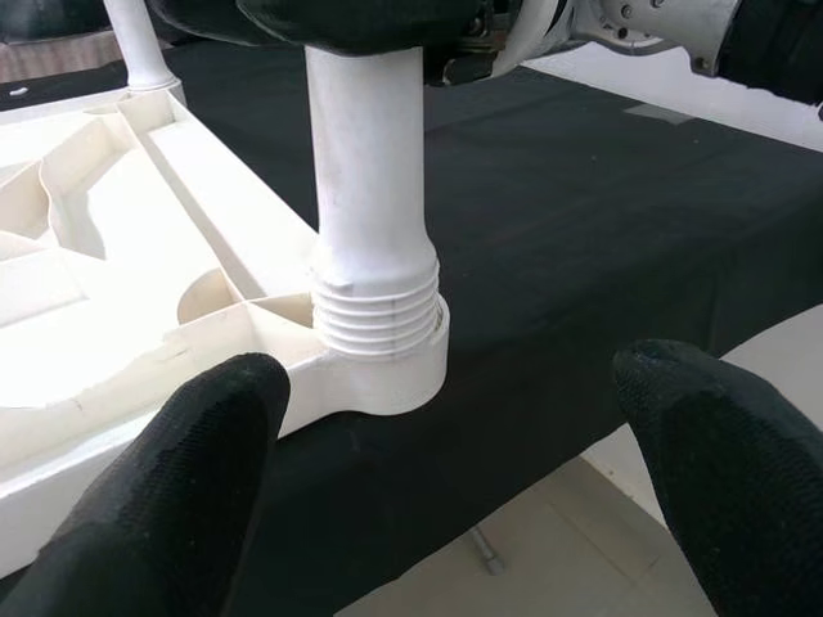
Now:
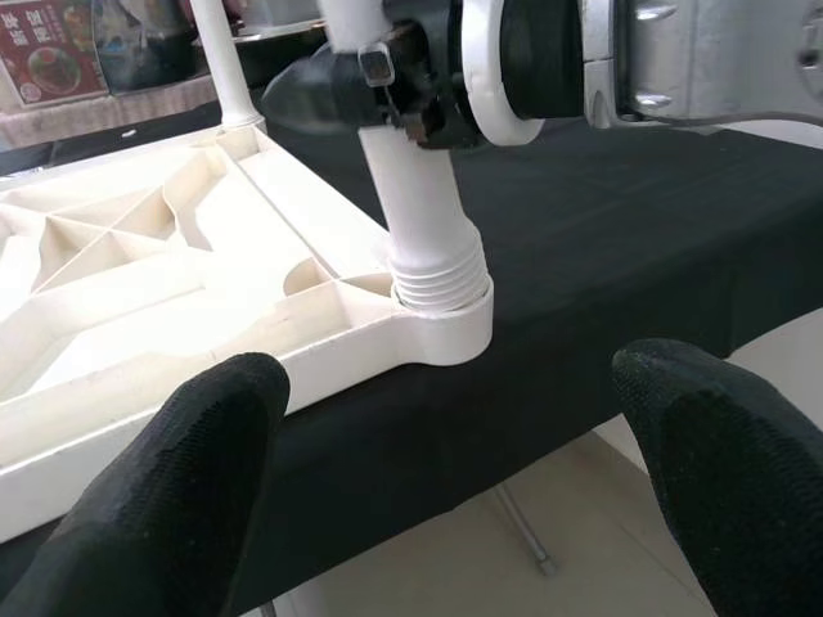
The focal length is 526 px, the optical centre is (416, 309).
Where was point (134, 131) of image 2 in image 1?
[25, 89]
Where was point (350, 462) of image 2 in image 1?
[266, 535]
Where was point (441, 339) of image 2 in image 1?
[382, 385]
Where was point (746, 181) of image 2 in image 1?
[723, 180]
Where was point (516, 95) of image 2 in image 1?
moved
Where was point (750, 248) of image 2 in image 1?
[731, 258]
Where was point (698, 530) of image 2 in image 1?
on the gripper
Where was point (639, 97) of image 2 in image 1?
moved
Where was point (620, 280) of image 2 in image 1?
[593, 296]
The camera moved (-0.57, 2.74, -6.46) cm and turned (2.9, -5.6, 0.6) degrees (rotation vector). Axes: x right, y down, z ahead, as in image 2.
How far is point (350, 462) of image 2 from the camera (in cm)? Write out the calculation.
Match in image 1: (266, 535)
Lens distortion: small
With the camera's turn undone = (266, 535) rotated by (-2.9, 5.6, -0.6) degrees = (320, 563)
Shift in y = 563 - 462 = 101 px
Pixels from centre = 563 - 309 = 254 px
Depth = (focal length × move down - pixels from centre × move ahead) / shift = (526 × 2.74 - 254 × (-6.46)) / 101 = (1441.24 - (-1640.84)) / 101 = 3082.08 / 101 = 30.5 cm
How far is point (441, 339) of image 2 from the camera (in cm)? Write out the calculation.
Match in image 1: (382, 385)
Lens distortion: small
With the camera's turn undone = (382, 385) rotated by (-2.9, 5.6, -0.6) degrees = (434, 412)
Shift in y = 412 - 339 = 73 px
Pixels from centre = 412 - 309 = 103 px
Depth = (focal length × move down - pixels from centre × move ahead) / shift = (526 × 2.74 - 103 × (-6.46)) / 73 = (1441.24 - (-665.38)) / 73 = 2106.62 / 73 = 28.9 cm
